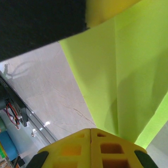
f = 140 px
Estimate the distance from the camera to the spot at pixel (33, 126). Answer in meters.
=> 0.291
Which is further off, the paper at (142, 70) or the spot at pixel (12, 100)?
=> spot at pixel (12, 100)
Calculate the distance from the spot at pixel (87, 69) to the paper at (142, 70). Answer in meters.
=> 0.040
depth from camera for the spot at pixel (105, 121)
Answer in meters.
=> 0.099
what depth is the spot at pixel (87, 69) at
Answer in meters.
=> 0.095
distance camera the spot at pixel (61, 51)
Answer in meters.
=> 0.120
